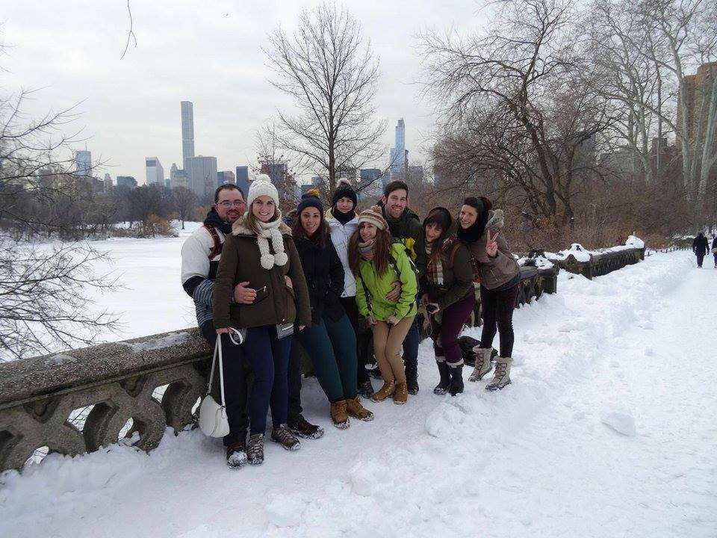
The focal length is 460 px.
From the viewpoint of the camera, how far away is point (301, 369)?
412 cm

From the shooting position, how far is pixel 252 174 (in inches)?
695

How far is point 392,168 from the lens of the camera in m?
19.0

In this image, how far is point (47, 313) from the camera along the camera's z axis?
752 centimetres

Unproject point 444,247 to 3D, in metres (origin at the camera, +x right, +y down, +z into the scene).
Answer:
(0.81, -0.20, 4.36)

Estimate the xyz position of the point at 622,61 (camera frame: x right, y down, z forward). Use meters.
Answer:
(19.81, -15.55, 34.81)

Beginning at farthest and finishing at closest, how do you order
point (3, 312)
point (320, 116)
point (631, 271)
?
1. point (320, 116)
2. point (631, 271)
3. point (3, 312)

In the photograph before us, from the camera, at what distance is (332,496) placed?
2707mm

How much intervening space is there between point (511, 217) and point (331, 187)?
32.4 feet

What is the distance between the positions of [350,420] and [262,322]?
1225 millimetres

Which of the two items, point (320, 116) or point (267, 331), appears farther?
point (320, 116)

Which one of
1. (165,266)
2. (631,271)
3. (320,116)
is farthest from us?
(165,266)

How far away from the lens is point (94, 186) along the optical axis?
27.7ft

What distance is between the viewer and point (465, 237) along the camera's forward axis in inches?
175

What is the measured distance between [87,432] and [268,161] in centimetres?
1574

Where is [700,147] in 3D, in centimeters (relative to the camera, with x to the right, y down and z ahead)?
(2877, -1022, 3906)

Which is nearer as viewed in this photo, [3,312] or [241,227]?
[241,227]

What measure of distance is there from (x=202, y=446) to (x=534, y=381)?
3206 mm

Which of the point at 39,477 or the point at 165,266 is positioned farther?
the point at 165,266

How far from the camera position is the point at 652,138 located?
4288 centimetres

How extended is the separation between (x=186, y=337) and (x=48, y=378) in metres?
0.92

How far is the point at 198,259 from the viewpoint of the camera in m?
3.33

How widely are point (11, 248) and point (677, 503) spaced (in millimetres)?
9154
